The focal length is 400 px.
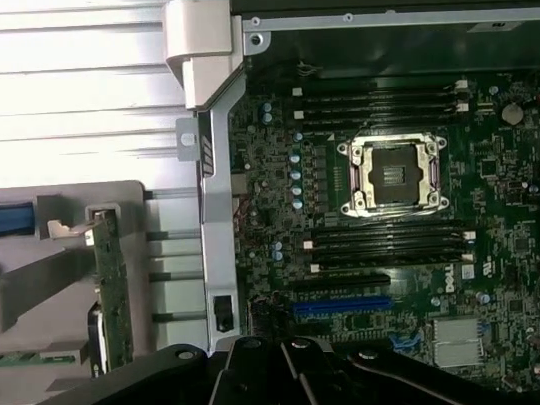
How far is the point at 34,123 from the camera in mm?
357

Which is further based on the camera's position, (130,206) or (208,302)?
(130,206)

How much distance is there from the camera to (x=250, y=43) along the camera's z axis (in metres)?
0.207

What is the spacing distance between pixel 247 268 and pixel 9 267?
8.81 inches

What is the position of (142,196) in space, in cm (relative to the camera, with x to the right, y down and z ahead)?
(-12.0, -0.6, 36.5)

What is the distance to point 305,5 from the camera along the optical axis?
8.11 inches

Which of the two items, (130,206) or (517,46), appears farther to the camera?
(130,206)

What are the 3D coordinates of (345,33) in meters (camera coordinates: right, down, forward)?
(0.043, -0.096, 0.223)

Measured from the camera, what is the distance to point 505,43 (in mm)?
293

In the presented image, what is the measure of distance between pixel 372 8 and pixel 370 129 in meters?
0.160

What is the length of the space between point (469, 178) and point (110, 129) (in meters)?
0.340

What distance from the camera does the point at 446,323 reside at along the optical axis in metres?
0.373

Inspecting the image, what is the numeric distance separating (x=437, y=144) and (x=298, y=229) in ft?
0.490

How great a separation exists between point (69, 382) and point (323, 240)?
0.268 m

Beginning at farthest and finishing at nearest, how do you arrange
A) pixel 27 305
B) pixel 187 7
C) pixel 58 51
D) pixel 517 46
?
pixel 58 51
pixel 517 46
pixel 27 305
pixel 187 7

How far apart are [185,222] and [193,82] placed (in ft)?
0.626

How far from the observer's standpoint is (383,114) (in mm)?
362

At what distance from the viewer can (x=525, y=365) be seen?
1.275 ft

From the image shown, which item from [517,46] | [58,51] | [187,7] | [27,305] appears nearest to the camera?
[187,7]

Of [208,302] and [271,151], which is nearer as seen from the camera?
[208,302]

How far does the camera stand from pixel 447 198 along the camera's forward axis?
0.373m

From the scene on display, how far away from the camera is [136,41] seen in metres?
0.360

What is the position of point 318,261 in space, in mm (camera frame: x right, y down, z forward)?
(43, 53, 357)
